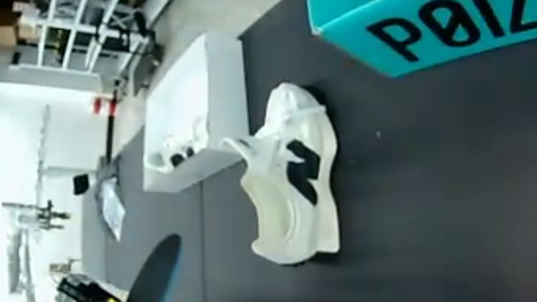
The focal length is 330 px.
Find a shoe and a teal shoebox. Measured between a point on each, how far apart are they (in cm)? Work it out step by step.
Shoe: at (288, 156), depth ≈ 47.1 cm
Teal shoebox: at (452, 22), depth ≈ 25.6 cm
Difference in the image plane ≈ 19.0 cm
Depth difference = 47.1 - 25.6 = 21.5 cm
Straight-line distance = sqrt(difference in the image plane^2 + depth difference^2) = sqrt(19.0^2 + 21.5^2) = 28.7 cm
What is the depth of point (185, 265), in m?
0.91
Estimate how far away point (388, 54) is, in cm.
34.6
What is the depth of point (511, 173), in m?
0.28
